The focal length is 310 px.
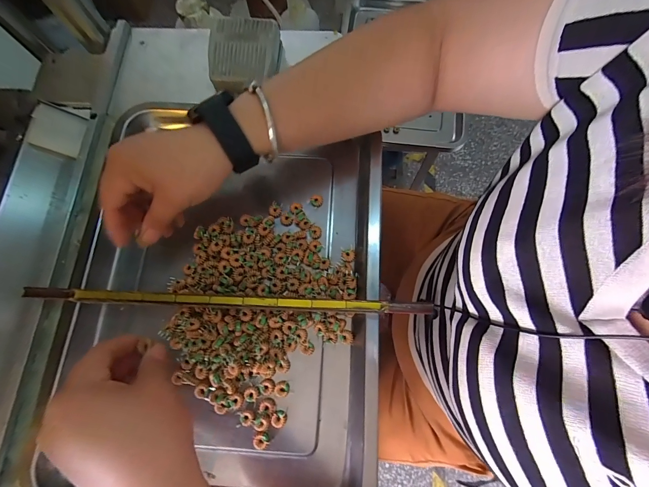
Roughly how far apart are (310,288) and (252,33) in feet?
0.977

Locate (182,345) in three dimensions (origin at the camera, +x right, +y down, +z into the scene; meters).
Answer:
(-0.132, 0.095, 0.284)

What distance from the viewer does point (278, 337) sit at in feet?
0.925

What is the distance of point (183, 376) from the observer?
278 millimetres

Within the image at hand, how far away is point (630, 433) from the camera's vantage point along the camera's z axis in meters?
0.135

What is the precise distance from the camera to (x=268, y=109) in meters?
0.237

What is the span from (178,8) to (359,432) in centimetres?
64.5

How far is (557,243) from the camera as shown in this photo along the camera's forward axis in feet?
0.579

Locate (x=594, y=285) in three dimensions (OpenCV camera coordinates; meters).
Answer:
(0.147, 0.023, 0.166)

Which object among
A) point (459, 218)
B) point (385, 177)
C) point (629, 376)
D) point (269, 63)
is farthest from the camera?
point (385, 177)

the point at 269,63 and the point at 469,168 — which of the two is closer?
the point at 269,63

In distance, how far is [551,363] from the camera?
0.557ft

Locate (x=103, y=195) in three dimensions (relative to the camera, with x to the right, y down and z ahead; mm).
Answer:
(-170, -37, 235)

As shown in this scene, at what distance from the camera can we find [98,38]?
390 mm

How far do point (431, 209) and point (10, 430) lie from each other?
56.9 cm

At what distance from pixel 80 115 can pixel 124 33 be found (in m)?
0.119

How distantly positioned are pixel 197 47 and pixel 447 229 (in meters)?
0.424

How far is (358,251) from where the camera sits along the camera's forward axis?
0.309 metres

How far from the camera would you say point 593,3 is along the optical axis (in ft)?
0.544

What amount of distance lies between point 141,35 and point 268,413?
47.9 centimetres

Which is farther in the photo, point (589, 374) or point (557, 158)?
point (557, 158)

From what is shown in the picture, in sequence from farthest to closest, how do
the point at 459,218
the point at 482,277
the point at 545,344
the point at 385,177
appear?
1. the point at 385,177
2. the point at 459,218
3. the point at 482,277
4. the point at 545,344

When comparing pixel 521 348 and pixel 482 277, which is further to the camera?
pixel 482 277
